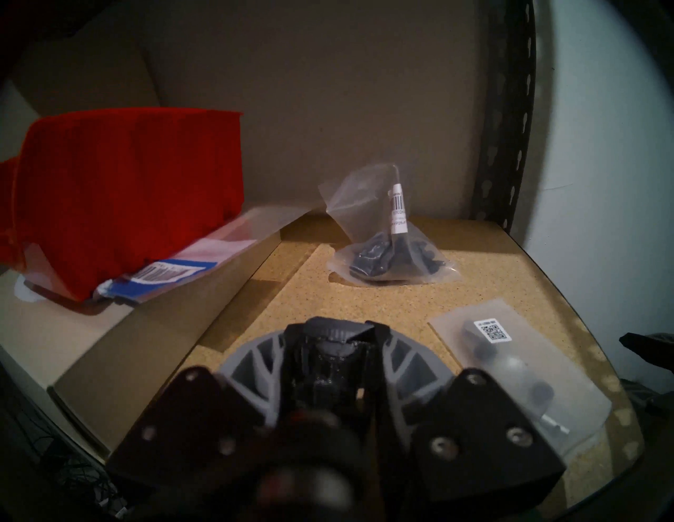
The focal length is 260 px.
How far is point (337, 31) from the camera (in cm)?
24.5
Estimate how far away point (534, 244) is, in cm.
31.5
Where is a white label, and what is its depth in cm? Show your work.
Location: (399, 220)
Edges: (397, 183), (399, 233)
Span in pixels = sqrt((399 - 397)**2 + (233 - 183)**2) = 50 px
True span ~ 3.1 cm
Depth = focal length * true span / span in pixels = 260 * 3.1 / 50 = 16.1 cm
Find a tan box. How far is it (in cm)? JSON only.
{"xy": [92, 370], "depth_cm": 7.6}
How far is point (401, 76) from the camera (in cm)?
25.7
